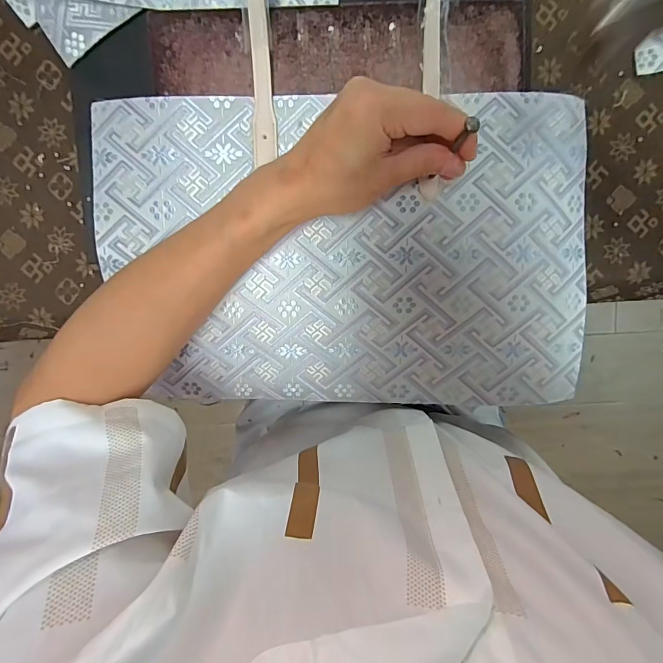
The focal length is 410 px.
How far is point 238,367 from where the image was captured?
0.388 m

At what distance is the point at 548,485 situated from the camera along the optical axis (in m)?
0.324

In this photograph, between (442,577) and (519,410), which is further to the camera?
(519,410)

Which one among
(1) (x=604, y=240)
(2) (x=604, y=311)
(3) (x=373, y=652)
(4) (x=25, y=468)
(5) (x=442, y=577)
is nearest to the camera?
(3) (x=373, y=652)

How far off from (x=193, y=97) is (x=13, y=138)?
0.174 m

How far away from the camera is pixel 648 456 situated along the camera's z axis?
47.21 inches

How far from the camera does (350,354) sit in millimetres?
378

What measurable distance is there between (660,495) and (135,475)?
1.507 meters

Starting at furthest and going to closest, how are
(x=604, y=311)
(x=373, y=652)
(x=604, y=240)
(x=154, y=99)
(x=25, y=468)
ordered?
(x=604, y=311), (x=604, y=240), (x=154, y=99), (x=25, y=468), (x=373, y=652)

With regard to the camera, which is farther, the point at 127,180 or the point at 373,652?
the point at 127,180

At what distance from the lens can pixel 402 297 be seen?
1.159 feet

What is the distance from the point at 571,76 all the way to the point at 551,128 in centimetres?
7.5

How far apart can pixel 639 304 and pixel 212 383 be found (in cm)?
123.3

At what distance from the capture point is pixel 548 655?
191mm

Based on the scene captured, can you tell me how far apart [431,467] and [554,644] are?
0.133 m

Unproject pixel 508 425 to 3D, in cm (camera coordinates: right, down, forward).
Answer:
(52.7, 27.9, 120.9)

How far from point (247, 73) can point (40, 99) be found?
0.189 meters

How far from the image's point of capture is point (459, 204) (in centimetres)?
34.2

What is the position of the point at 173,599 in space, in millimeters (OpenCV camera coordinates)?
(-82, 138, 210)

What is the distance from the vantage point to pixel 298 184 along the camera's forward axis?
27.7 cm

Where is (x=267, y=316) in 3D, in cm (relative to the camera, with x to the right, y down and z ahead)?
(-5.7, -1.3, 36.2)

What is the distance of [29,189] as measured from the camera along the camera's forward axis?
363 mm

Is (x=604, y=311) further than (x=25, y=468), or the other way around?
(x=604, y=311)
